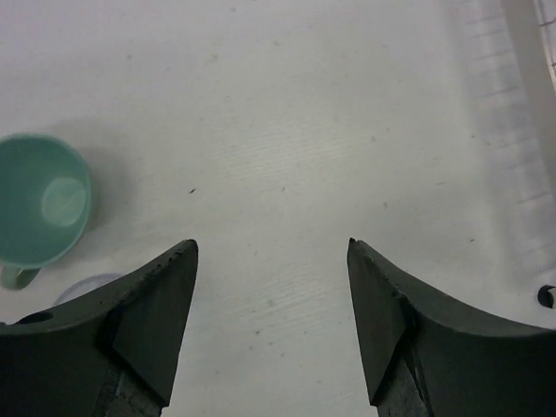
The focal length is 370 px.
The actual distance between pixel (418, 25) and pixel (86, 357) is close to 40.6 cm.
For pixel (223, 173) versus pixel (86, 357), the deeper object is pixel (223, 173).
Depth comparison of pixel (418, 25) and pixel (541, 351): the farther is pixel (418, 25).
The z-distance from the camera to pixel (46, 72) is 32.3 cm.
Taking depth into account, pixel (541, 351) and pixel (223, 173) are 31.3 cm apart.
